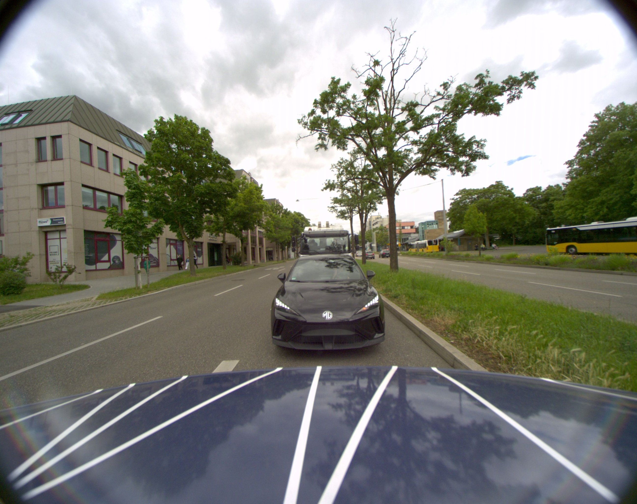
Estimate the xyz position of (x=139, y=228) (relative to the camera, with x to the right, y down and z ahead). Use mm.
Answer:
(-9013, -1293, 11212)

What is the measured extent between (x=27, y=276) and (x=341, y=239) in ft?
58.4

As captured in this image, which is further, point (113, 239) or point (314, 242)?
point (113, 239)

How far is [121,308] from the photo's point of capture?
25.6ft

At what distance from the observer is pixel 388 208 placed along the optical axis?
1196 centimetres

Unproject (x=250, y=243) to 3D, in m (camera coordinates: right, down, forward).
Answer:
(-11.61, -1.89, 37.48)

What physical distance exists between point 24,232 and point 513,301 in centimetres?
2773

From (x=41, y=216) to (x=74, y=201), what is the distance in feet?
9.20

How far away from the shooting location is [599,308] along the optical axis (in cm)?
564

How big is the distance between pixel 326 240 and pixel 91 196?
21542mm

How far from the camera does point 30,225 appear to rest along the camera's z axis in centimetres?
1567

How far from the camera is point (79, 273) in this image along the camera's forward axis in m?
15.5

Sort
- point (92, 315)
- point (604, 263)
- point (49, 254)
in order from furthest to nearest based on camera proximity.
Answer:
point (49, 254)
point (604, 263)
point (92, 315)

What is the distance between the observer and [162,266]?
2283 cm

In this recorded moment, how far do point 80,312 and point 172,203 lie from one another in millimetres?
9289

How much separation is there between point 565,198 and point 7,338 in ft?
132

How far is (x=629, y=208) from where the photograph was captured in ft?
71.1

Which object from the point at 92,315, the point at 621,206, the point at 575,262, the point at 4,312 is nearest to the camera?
the point at 92,315

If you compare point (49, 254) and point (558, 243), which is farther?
point (558, 243)

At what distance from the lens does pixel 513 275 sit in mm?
12462

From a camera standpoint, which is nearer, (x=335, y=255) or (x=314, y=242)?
(x=335, y=255)

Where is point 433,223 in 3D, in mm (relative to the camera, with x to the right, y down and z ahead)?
(35031, -9436, 68939)

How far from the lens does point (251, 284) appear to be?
12.7 metres
